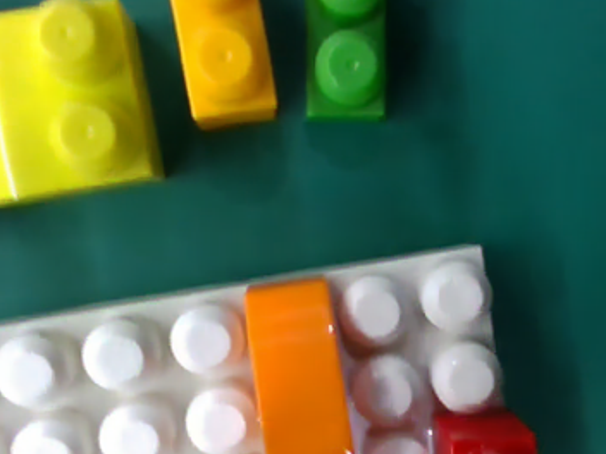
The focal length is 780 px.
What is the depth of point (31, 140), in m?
0.278
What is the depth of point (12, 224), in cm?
31.8
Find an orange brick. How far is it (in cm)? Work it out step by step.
Position in the image: (288, 308)
Edges: (258, 396), (344, 384)
Apparent size = √((344 - 258)² + (396 - 384)²) = 87 px
Physical size ≈ 3.1 cm
Distance from the camera = focal length · physical size / apparent size = 780 · 3.1 / 87 = 27.8 cm
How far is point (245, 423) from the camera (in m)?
0.291
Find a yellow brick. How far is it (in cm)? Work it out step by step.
Position in the image: (47, 55)
Edges: (39, 5), (76, 192)
Apparent size = √((76 - 39)² + (192 - 5)²) = 191 px
Physical size ≈ 6.4 cm
Distance from the camera = focal length · physical size / apparent size = 780 · 6.4 / 191 = 26.1 cm
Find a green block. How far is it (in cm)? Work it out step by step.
Position in the image: (360, 97)
Edges: (309, 36), (384, 36)
Apparent size = 384 - 309 = 75 px
Physical size ≈ 2.9 cm
Distance from the camera = focal length · physical size / apparent size = 780 · 2.9 / 75 = 30.2 cm
